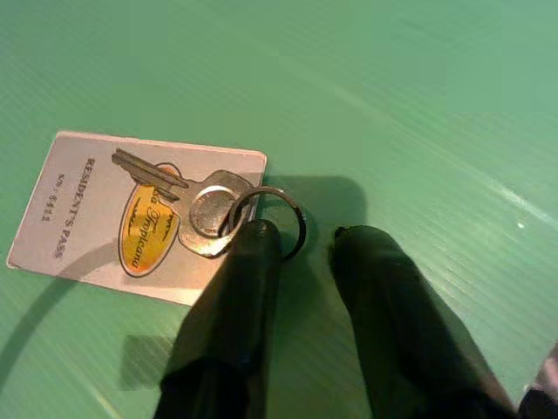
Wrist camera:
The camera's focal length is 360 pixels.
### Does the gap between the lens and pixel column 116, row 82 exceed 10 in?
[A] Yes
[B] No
B

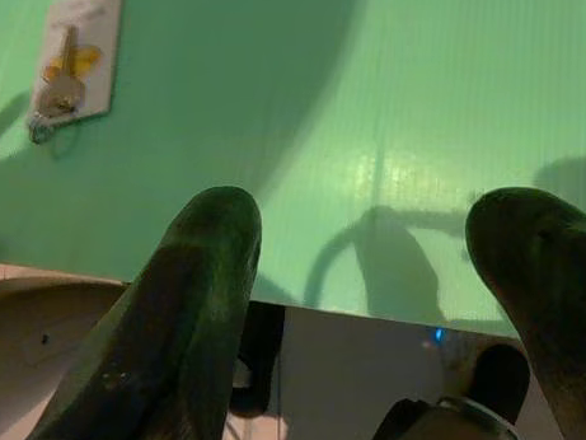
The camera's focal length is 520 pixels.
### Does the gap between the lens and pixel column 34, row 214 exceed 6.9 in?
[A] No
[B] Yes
B

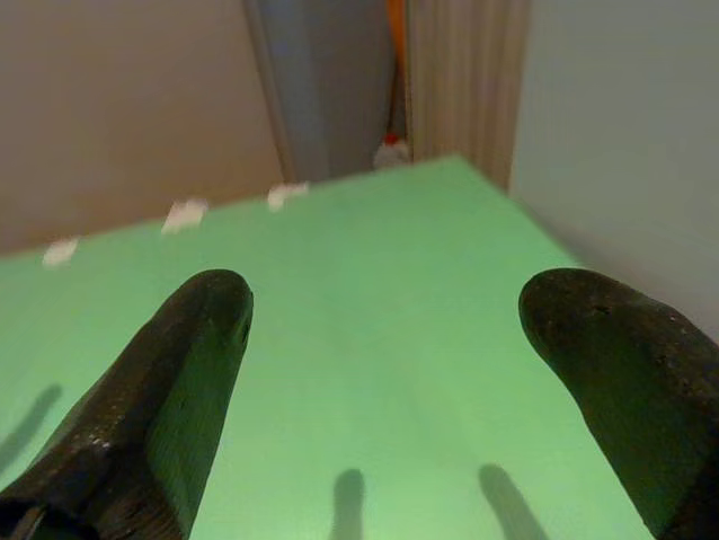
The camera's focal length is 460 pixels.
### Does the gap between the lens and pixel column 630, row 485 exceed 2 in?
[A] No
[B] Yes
B

